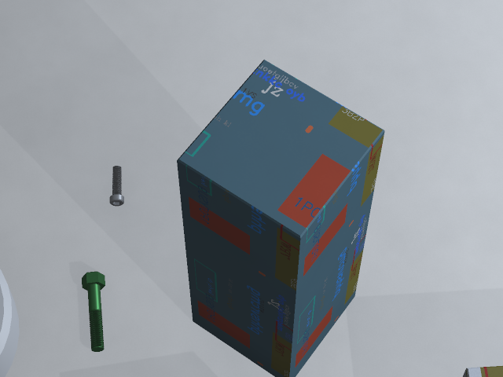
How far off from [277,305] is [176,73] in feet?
0.83

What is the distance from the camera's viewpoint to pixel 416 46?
872 mm

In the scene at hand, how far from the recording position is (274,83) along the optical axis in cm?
62.0

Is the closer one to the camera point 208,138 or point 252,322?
point 208,138

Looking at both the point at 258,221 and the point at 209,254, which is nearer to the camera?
the point at 258,221

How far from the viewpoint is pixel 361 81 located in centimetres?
85.8

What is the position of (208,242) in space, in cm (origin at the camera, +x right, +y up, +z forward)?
(-2.2, -2.8, 65.4)

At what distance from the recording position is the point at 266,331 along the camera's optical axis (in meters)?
0.70

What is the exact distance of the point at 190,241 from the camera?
67.0cm

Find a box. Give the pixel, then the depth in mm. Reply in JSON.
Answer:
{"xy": [277, 217], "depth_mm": 584}

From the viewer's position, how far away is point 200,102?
0.85m

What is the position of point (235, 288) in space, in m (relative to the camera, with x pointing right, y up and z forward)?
(-0.009, -0.054, 0.682)

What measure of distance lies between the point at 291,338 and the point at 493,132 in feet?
0.78

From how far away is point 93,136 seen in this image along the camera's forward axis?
83.6 centimetres

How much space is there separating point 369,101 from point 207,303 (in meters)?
0.20

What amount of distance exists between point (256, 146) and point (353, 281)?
0.17 metres

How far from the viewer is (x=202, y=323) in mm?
763

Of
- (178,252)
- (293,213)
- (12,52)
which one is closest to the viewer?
(293,213)
